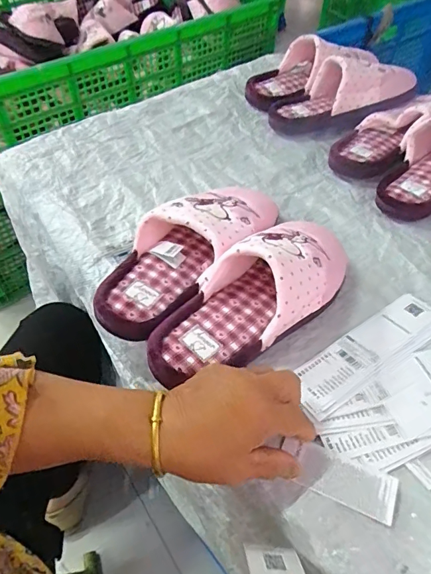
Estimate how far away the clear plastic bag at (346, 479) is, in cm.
34.6
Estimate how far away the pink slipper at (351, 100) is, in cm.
68.3
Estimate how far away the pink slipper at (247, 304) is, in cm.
42.5
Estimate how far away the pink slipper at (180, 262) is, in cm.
47.0
